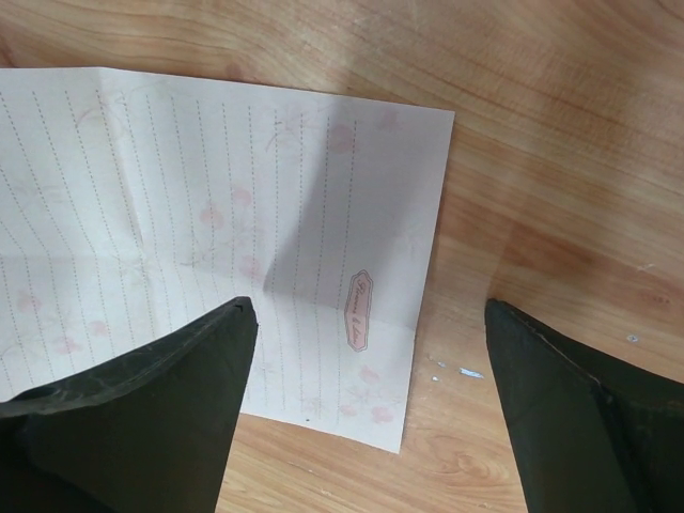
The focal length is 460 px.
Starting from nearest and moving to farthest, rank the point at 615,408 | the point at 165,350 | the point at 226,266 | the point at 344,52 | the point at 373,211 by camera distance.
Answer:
the point at 615,408 < the point at 165,350 < the point at 344,52 < the point at 373,211 < the point at 226,266

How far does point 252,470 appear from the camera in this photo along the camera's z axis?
0.229m

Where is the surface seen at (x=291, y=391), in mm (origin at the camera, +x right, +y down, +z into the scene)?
(-21, 56, 193)

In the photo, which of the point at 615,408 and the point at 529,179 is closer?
the point at 615,408

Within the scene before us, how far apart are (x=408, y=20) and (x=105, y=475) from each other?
113mm

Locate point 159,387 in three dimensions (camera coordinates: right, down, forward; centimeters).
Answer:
(-3.2, 2.3, 8.4)

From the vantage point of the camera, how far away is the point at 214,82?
0.136 meters

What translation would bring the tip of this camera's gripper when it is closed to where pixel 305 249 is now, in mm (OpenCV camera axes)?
(-17, -20, 7)

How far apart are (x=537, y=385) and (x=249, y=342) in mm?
81

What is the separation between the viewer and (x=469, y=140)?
123 mm

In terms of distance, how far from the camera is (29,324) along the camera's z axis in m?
0.219

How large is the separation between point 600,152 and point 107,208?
0.534 feet

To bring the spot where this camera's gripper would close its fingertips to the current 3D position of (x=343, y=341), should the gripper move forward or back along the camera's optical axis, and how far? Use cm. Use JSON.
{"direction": "forward", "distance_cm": 2.2}

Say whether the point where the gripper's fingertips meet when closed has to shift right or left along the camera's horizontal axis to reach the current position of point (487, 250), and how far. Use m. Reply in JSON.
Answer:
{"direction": "right", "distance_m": 0.039}

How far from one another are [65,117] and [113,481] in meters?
0.131

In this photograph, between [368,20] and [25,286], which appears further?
[25,286]

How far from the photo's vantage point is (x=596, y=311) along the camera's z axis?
0.137 metres

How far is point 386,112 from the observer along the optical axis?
126 millimetres

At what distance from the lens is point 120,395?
0.245 ft

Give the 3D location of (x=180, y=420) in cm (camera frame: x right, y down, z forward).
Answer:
(-3.1, 3.2, 9.1)

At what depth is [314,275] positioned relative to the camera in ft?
0.525

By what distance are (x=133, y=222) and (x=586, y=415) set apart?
157 mm

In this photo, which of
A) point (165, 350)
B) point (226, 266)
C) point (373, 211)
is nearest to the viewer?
point (165, 350)

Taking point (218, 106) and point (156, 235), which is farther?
point (156, 235)

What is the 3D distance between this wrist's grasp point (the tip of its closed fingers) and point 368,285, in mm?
11

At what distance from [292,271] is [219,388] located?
0.190 feet

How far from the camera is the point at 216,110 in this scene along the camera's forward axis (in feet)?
0.461
